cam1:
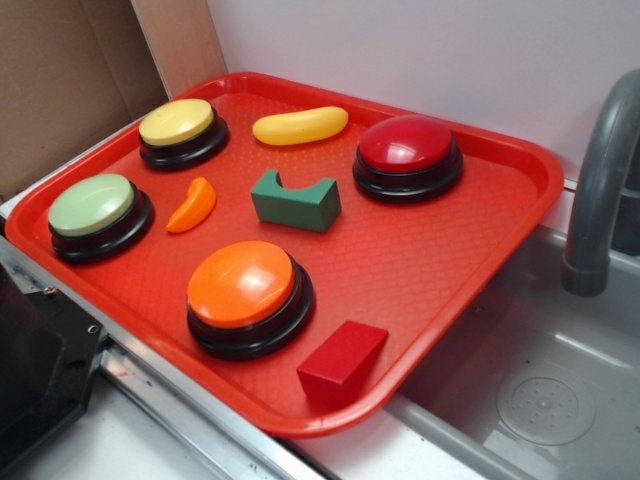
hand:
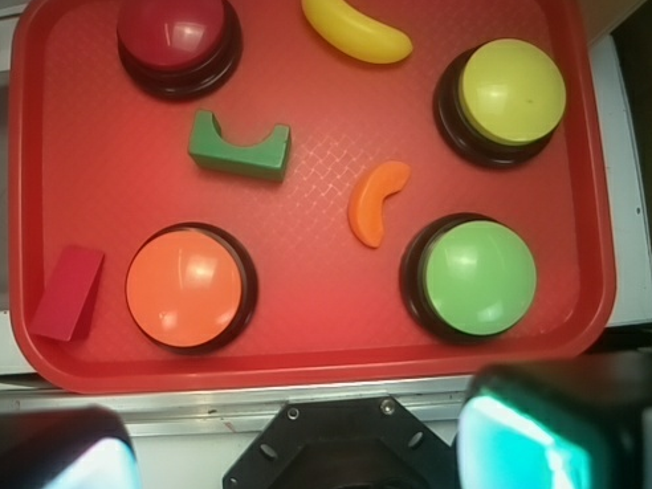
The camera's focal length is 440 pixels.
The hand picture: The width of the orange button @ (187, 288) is 2.8 inches.
